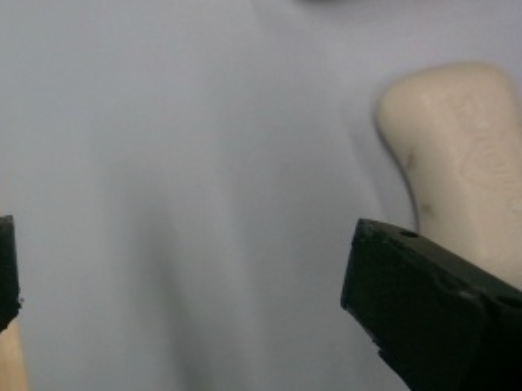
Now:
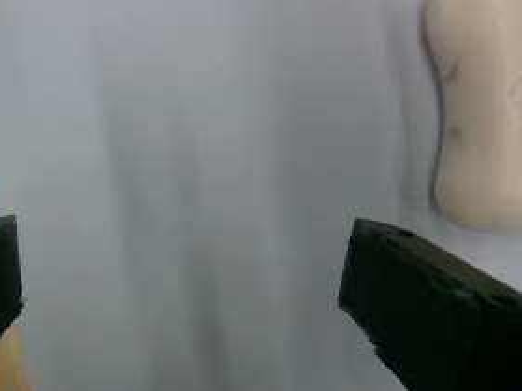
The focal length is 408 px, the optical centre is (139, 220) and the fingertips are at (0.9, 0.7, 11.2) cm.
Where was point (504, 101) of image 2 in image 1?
[458, 179]
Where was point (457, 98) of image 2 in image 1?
[420, 180]
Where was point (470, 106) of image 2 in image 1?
[431, 184]
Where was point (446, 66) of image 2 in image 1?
[404, 156]
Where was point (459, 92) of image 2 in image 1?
[420, 175]
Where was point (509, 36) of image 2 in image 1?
[446, 129]
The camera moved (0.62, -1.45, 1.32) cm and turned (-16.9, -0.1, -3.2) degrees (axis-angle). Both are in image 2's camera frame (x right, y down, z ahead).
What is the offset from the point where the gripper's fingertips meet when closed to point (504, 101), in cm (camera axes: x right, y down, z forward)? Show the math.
In image 1: (458, 179)
Lens distortion: small
Corrected for the turn = (458, 179) rotated by (16.9, 0.1, 3.2) degrees = (487, 70)
Parallax in y = 70 - 101 = -31 px
Pixels from centre = 70 - 220 = -150 px
Depth = (focal length * move down - pixels from centre * move ahead) / parallax = (408 * (-1.45) - (-150) * 1.32) / (-31) = (-591.6 - (-198)) / (-31) = -393.6 / (-31) = 12.7 cm
Right of the camera = (x - centre x) * depth / focal length = (504 - 139) * 12.7 / 408 = 11.4 cm
Down from the camera = (y - centre y) * depth / focal length = (101 - 220) * 12.7 / 408 = -3.7 cm
From the fingertips = (right, down, depth) - fingertips = (11.4, -3.7, 12.7) - (0.9, 0.7, 11.2) = (10.5, -4.4, 1.5) cm
Between the fingers? no
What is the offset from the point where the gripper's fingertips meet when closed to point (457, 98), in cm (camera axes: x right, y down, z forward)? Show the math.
In image 1: (420, 180)
Lens distortion: small
Corrected for the turn = (420, 180) rotated by (16.9, 0.1, 3.2) degrees = (446, 69)
Parallax in y = 69 - 98 = -29 px
Pixels from centre = 69 - 220 = -151 px
Depth = (focal length * move down - pixels from centre * move ahead) / parallax = (408 * (-1.45) - (-151) * 1.32) / (-29) = (-591.6 - (-199.32)) / (-29) = -392.28 / (-29) = 13.5 cm
Right of the camera = (x - centre x) * depth / focal length = (457 - 139) * 13.5 / 408 = 10.5 cm
Down from the camera = (y - centre y) * depth / focal length = (98 - 220) * 13.5 / 408 = -4.0 cm
From the fingertips = (right, down, depth) - fingertips = (10.5, -4.0, 13.5) - (0.9, 0.7, 11.2) = (9.6, -4.7, 2.3) cm
Between the fingers? no
